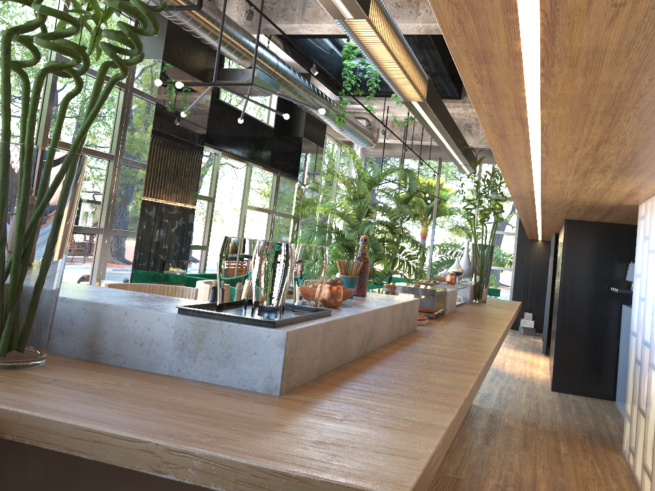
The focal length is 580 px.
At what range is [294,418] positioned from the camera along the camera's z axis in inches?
49.0

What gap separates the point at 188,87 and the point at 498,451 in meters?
5.25

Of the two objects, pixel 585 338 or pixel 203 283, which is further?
pixel 585 338

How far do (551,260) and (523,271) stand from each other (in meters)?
3.20

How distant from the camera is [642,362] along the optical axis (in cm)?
401

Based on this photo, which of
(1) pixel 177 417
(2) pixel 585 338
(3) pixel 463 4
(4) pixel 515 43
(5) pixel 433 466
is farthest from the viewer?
(2) pixel 585 338

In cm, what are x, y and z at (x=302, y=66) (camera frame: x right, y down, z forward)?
(-38, -269, 860)

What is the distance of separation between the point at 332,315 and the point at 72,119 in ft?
17.1

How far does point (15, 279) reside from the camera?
140 centimetres

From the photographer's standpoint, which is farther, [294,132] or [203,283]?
[294,132]

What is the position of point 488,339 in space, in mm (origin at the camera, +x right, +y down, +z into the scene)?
(768, 447, 2740)

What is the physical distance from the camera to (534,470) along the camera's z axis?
4085 millimetres

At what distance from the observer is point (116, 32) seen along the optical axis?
157cm

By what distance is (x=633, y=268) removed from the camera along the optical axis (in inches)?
236

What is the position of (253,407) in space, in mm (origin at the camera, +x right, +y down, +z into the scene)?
(-156, 346, 1294)

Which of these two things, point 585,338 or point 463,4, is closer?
point 463,4

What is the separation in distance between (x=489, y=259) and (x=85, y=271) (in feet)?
14.0

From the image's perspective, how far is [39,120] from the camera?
571cm

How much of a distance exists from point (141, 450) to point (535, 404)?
568cm

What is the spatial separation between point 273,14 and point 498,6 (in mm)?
6083

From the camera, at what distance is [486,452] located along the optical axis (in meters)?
4.38

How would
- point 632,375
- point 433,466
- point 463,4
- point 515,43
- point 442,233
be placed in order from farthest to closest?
point 442,233 → point 632,375 → point 515,43 → point 463,4 → point 433,466

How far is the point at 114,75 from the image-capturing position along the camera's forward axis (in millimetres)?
1428
